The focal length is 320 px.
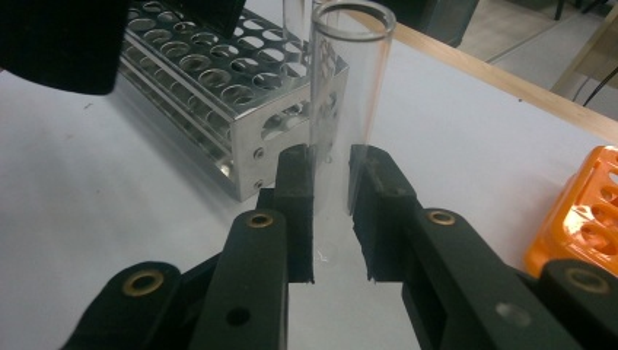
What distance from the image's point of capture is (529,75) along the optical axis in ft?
6.247

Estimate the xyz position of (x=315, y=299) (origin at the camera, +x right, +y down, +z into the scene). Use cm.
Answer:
(0.4, 7.3, 18.4)

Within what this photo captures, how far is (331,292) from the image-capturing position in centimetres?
18.8

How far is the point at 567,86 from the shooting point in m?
1.263

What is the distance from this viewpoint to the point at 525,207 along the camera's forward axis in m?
0.248

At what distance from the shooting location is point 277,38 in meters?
0.246

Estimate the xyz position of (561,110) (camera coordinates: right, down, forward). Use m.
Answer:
(0.313, -0.080, 0.388)

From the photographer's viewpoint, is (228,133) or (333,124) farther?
(228,133)

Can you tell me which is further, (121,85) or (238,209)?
(121,85)

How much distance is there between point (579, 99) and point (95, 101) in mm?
1591

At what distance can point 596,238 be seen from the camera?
17.4 centimetres

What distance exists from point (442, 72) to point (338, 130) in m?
0.373

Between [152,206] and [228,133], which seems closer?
[228,133]

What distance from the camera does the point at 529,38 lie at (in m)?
2.302

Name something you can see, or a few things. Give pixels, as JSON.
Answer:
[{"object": "clear glass test tube", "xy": [350, 80]}]

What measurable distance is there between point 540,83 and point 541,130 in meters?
1.946

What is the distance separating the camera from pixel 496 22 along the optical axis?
2457 millimetres

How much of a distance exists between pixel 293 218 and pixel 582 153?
1.164 feet
